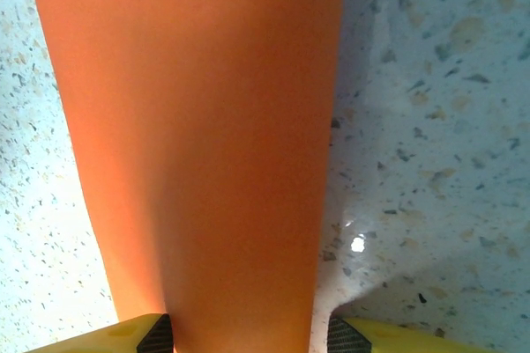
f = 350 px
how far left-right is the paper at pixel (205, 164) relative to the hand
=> left: 0.01m
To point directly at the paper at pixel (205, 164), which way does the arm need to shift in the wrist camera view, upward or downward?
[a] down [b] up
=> b
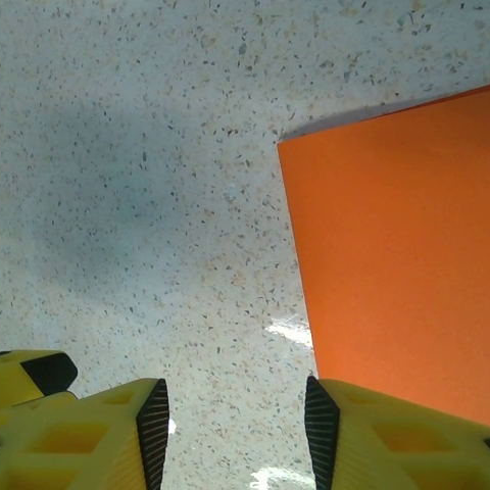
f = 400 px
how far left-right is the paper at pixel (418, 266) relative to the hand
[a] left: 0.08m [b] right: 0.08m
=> b
